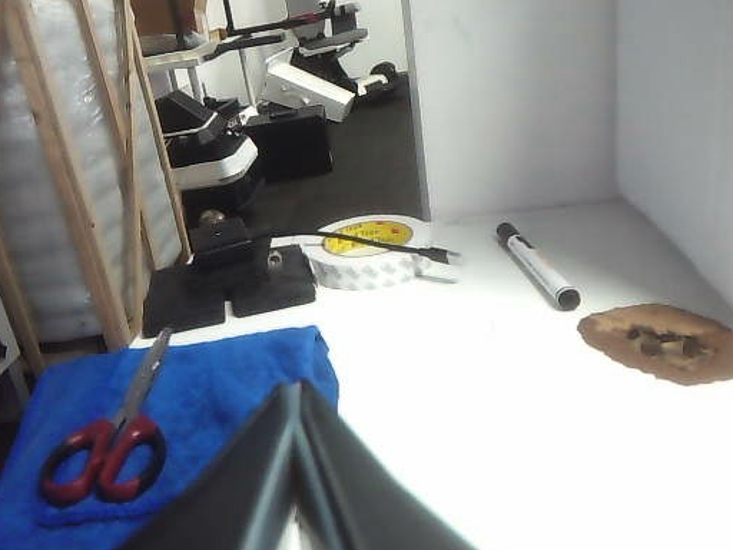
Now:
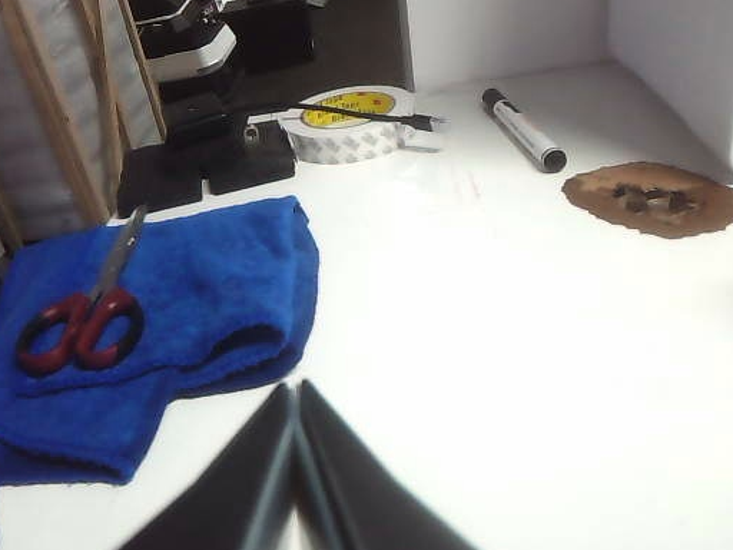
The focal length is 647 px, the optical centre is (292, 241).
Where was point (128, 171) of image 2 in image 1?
[153, 290]
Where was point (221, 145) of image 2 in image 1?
[244, 270]
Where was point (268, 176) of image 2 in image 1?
[290, 301]
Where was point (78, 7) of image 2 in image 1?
[111, 122]
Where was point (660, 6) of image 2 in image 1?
[664, 155]
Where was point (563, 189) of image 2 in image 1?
[578, 328]
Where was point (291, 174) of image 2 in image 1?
[312, 299]
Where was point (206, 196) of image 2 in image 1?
[229, 319]
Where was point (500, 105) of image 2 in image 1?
[514, 239]
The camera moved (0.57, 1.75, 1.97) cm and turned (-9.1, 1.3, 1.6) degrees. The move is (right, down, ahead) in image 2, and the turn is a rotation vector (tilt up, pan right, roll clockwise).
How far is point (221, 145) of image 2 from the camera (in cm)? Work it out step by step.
Match in image 1: (244, 270)
Lens distortion: small
Corrected for the turn = (244, 270) rotated by (9.1, -1.3, -1.6) degrees = (228, 168)
Shift in y = 168 - 145 = 23 px
Pixels from centre = 168 - 241 = -73 px
Depth = (focal length * move down - pixels from centre * move ahead) / shift = (647 * 1.75 - (-73) * 1.97) / 23 = (1132.25 - (-143.81)) / 23 = 1276.06 / 23 = 55.5 cm
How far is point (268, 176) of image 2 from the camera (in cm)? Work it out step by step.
Match in image 1: (290, 301)
Lens distortion: small
Corrected for the turn = (290, 301) rotated by (9.1, -1.3, -1.6) degrees = (276, 198)
Shift in y = 198 - 176 = 22 px
Pixels from centre = 198 - 241 = -43 px
Depth = (focal length * move down - pixels from centre * move ahead) / shift = (647 * 1.75 - (-43) * 1.97) / 22 = (1132.25 - (-84.71)) / 22 = 1216.96 / 22 = 55.3 cm
